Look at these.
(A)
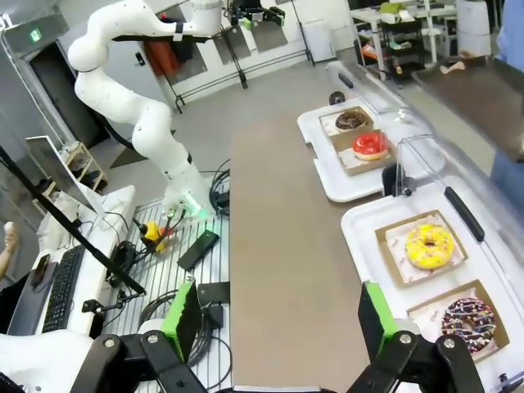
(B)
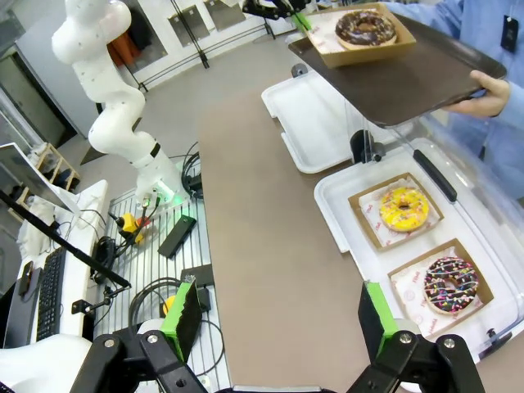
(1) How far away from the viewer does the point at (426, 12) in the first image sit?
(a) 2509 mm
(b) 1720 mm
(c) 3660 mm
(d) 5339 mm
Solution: a
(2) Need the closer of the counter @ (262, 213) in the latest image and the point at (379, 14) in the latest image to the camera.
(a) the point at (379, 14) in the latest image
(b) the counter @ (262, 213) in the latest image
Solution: a
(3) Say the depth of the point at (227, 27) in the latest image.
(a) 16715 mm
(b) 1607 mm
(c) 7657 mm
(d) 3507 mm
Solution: d
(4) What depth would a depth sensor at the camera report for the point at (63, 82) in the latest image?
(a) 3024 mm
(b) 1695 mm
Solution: a
